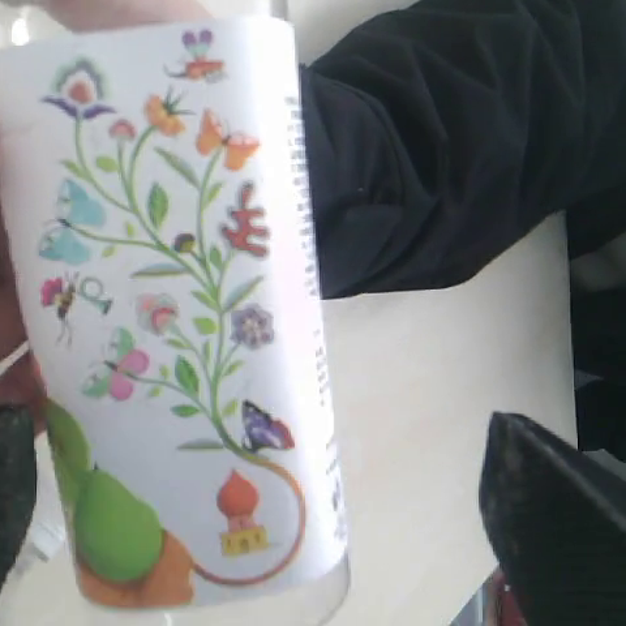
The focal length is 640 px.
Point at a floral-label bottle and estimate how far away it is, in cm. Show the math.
Location: (187, 300)
Opposite edges: (27, 331), (318, 299)
Apparent size = √((318 - 27)² + (331 - 299)²) = 293 px
True size ≈ 5.3 cm
Distance from the camera = focal length · true size / apparent size = 640 · 5.3 / 293 = 11.6 cm
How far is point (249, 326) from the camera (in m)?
0.111
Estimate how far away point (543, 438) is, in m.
0.105
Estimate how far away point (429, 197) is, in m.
0.276
